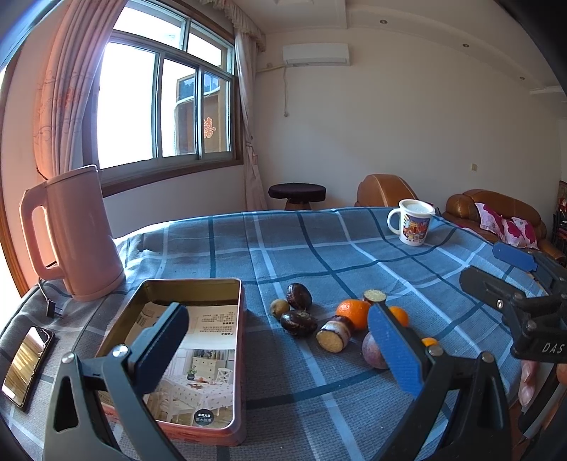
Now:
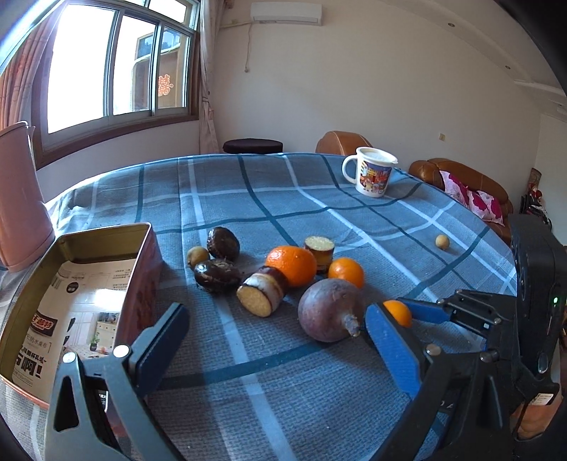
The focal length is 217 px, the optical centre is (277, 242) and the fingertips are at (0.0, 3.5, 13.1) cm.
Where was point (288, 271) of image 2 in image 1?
[354, 319]
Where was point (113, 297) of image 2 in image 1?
[205, 337]
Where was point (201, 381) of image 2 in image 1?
[291, 400]
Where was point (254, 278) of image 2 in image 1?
[330, 324]
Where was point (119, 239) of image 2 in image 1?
[204, 289]
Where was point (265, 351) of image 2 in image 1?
[338, 377]
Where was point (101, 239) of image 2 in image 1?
[186, 287]
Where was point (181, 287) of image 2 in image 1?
[267, 331]
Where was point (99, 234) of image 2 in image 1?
[185, 283]
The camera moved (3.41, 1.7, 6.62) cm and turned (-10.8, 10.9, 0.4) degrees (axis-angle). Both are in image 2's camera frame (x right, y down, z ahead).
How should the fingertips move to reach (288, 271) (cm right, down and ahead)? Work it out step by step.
Same point in image 1: (354, 319)
Lens distortion: too large to triangulate
Depth: about 18.5 cm
Right of the camera = (x - centre x) * depth / focal length = (288 - 277) * 18.5 / 217 = 0.9 cm
Down from the camera = (y - centre y) * depth / focal length = (271 - 242) * 18.5 / 217 = 2.5 cm
From the fingertips = (right, down, depth) - fingertips = (0.9, 2.5, 18.5) - (0.0, 3.5, 13.1) = (0.9, -1.0, 5.4) cm
Between the fingers? no
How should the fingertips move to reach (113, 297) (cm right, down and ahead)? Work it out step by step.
Same point in image 1: (205, 337)
Lens distortion: too large to triangulate
Depth: about 17.0 cm
Right of the camera: about -16.7 cm
Down from the camera: about 5.6 cm
From the fingertips = (right, down, depth) - fingertips = (-16.7, 5.6, 17.0) - (0.0, 3.5, 13.1) = (-16.7, 2.1, 3.9) cm
Between the fingers? no
